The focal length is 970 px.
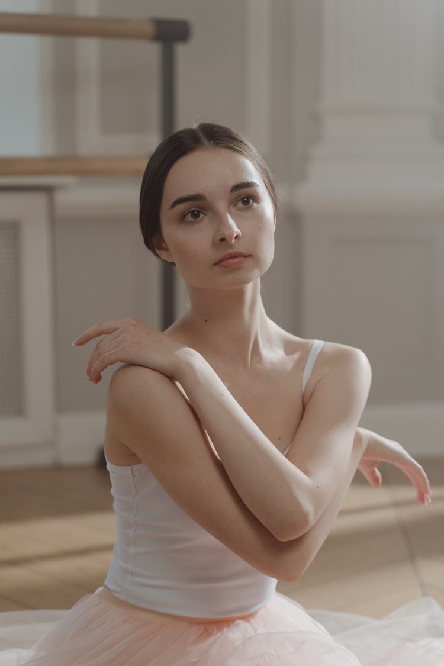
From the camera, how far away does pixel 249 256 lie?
53.9 inches

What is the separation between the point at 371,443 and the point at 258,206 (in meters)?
0.48

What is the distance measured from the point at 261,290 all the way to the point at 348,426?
6.81 ft

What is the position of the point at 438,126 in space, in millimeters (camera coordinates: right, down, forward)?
(840, -800, 3746)

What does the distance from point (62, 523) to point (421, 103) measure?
2069 mm

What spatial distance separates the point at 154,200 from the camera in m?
1.44

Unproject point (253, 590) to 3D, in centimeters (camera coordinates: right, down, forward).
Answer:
(5, 40, 149)

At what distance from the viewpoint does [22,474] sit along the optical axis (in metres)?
3.47

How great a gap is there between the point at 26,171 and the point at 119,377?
1.95 metres

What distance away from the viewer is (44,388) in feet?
11.6

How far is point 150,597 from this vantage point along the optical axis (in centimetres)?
145

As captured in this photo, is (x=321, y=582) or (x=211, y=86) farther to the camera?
(x=211, y=86)

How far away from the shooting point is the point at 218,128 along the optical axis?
145 centimetres

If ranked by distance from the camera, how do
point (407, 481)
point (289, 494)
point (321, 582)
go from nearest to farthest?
point (289, 494), point (321, 582), point (407, 481)

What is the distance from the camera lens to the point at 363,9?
367 centimetres

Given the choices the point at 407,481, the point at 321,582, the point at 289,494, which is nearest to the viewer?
the point at 289,494

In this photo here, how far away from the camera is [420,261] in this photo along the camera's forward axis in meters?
3.77

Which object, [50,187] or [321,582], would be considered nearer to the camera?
[321,582]

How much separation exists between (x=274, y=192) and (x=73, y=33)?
1.90 meters

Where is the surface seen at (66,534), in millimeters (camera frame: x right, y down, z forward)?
(-450, 584, 2793)

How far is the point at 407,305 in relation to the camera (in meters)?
3.78

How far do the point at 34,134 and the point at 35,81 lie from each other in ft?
0.62

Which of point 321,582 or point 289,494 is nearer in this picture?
point 289,494
